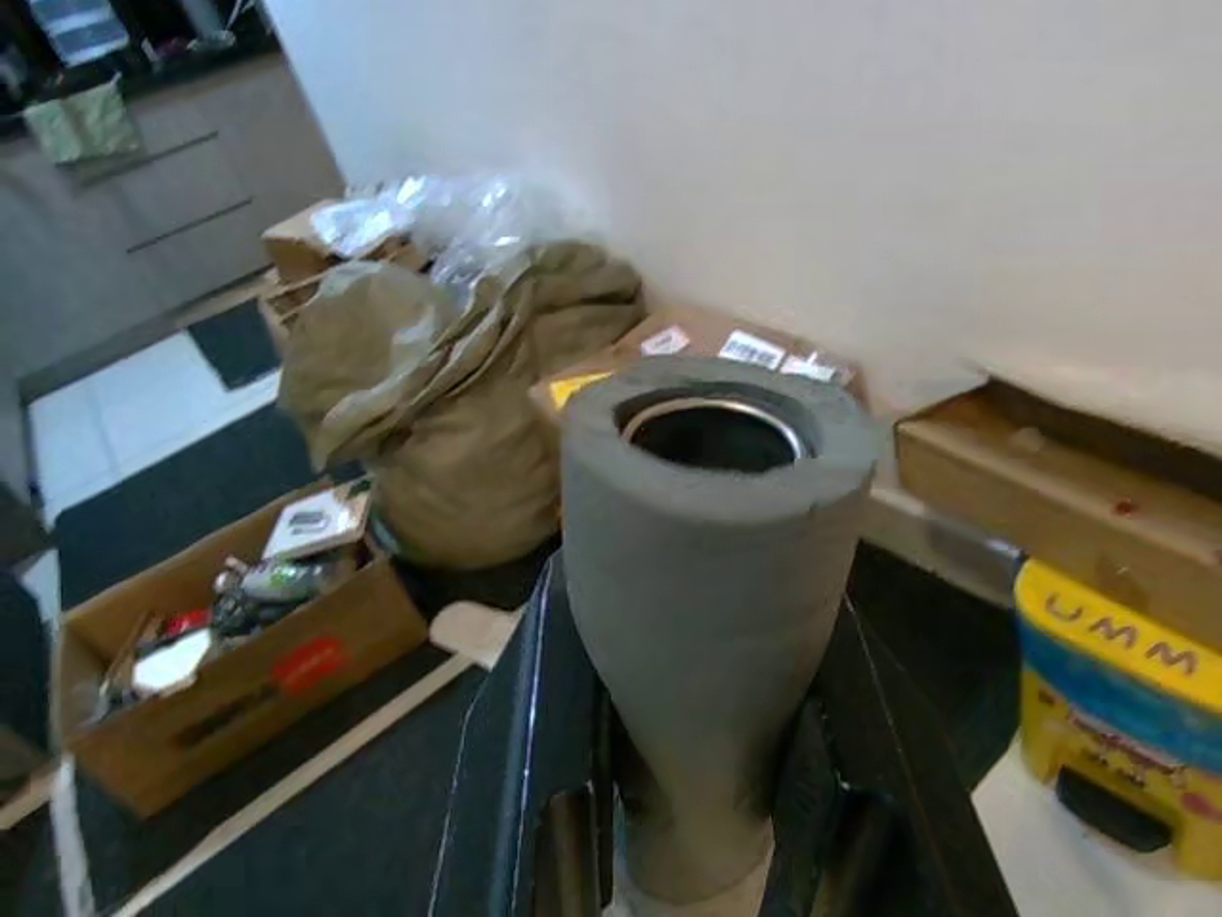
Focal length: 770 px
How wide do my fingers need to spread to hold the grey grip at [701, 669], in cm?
The grey grip at [701, 669] is roughly 2.3 cm across.
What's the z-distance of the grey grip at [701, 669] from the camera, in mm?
The camera is separated from the grey grip at [701, 669] by 65 mm.
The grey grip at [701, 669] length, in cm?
Tip to tip, the grey grip at [701, 669] measures about 5.4 cm.
